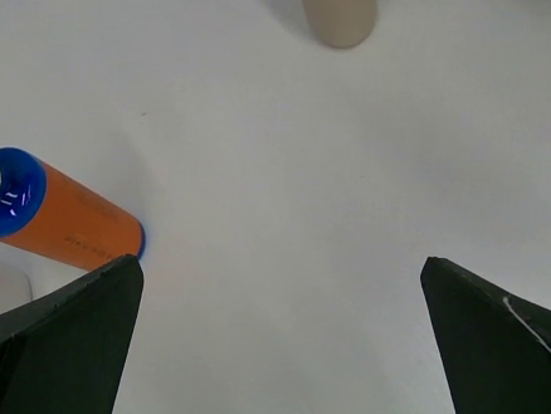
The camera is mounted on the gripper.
<question>What's the 3D distance the orange bottle at [64, 222] to the spot at pixel [439, 210]?</question>
<answer>Approx. 25.8 cm</answer>
<question>distance the spot at pixel [463, 228] and the spot at pixel [489, 373]</question>
<answer>Approx. 26.2 cm</answer>
<question>Does the camera see the orange bottle at [64, 222] at a greater distance than the spot at pixel [133, 203]?</question>
<answer>No</answer>
<question>Identify whichever of the spot at pixel [9, 193] and the spot at pixel [72, 160] lies farther from the camera.</question>
<answer>The spot at pixel [72, 160]</answer>
<question>depth of the spot at pixel [489, 373]</question>
<answer>Approx. 10.2 cm</answer>
<question>which one is more distant the spot at pixel [203, 98] or the spot at pixel [439, 210]</question>
<answer>The spot at pixel [203, 98]</answer>
